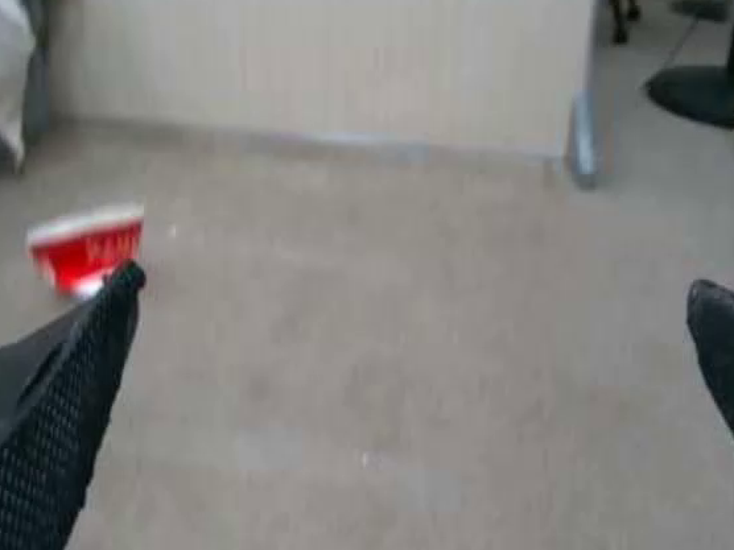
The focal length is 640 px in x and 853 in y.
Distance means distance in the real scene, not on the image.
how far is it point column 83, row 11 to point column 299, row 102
0.49 meters.

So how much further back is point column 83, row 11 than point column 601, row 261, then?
0.39 meters.

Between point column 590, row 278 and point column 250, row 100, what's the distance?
0.80 meters.

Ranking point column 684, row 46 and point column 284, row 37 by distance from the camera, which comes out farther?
Point column 684, row 46.

